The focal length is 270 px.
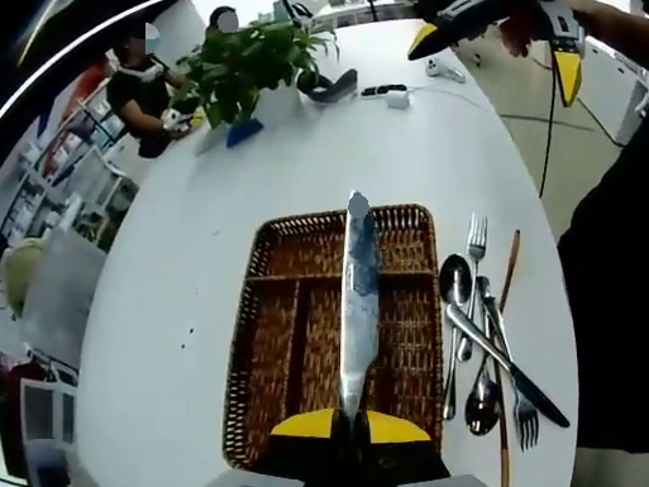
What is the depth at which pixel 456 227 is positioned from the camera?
0.36 meters

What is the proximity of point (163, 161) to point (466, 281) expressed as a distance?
1116mm

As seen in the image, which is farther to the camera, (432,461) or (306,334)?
(306,334)

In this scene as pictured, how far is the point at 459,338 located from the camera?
27.7cm

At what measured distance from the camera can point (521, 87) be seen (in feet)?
5.27

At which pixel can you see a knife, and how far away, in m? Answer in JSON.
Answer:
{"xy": [357, 301], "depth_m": 0.126}

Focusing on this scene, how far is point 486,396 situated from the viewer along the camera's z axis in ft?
0.73

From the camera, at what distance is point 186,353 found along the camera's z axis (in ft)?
1.31

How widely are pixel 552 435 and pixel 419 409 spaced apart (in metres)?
0.19

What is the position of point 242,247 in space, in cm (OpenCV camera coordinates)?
(-15.1, 0.4, 47.6)

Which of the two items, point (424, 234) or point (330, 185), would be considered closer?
point (424, 234)

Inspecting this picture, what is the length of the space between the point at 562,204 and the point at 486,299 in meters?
1.35

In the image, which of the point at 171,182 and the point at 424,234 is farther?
the point at 171,182

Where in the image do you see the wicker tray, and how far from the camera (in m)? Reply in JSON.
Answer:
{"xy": [267, 345], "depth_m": 0.350}

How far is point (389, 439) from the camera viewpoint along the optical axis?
2.65 inches

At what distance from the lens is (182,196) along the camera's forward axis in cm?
67.3

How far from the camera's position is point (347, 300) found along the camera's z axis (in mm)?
128

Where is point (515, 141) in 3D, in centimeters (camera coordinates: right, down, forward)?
(120.4, -73.0, 132.7)

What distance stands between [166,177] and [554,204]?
179.3 centimetres
